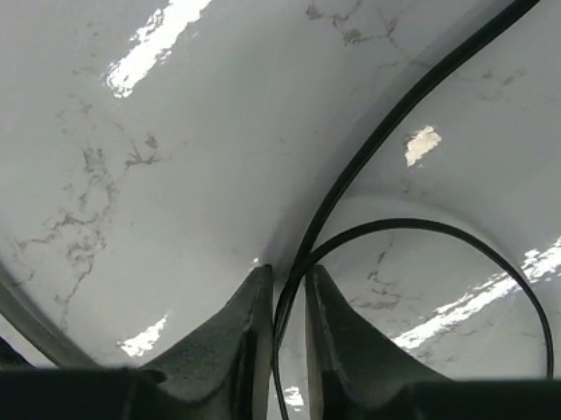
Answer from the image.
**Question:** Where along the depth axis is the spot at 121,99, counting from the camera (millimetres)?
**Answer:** About 130 mm from the camera.

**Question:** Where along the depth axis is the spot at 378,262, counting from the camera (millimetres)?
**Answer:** About 147 mm from the camera.

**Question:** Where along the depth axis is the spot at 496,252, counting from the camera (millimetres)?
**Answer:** About 141 mm from the camera.

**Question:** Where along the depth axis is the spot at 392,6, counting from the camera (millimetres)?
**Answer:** About 113 mm from the camera.

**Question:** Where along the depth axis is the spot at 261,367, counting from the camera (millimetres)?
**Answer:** About 104 mm from the camera.

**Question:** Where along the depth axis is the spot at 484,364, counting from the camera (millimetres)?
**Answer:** About 162 mm from the camera.

